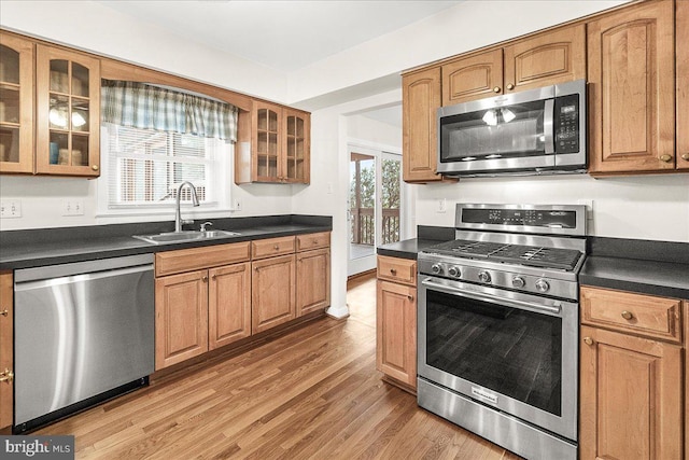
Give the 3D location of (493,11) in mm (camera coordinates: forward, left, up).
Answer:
(2236, -945, 1385)

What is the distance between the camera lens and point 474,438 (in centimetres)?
191

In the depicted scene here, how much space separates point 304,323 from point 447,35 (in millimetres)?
2829

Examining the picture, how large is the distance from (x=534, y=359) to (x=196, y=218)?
2885 millimetres

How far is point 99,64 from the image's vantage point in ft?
7.97

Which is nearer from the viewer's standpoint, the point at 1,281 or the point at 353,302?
the point at 1,281

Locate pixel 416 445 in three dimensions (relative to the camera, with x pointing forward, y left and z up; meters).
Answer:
(1.85, -0.37, -1.13)

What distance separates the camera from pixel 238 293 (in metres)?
2.93

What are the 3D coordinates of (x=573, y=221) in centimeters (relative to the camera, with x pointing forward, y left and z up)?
(212, -137, 5)

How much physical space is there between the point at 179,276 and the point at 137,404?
32.6 inches

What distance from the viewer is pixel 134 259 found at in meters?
2.27

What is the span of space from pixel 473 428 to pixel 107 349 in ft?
7.26

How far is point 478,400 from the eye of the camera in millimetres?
1925

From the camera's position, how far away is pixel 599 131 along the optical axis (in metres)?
1.88

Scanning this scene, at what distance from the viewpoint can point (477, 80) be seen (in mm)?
2309

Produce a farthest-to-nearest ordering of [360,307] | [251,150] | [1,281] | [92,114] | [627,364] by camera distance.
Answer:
[360,307] → [251,150] → [92,114] → [1,281] → [627,364]

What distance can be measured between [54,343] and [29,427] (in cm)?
47

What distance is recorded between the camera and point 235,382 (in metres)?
2.47

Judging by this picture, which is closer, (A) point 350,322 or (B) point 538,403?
(B) point 538,403

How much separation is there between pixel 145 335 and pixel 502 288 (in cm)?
224

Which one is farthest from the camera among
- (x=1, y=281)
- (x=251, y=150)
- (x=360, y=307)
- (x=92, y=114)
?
(x=360, y=307)

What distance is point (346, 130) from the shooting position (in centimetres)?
378

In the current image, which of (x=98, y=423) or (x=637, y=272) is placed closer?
(x=637, y=272)
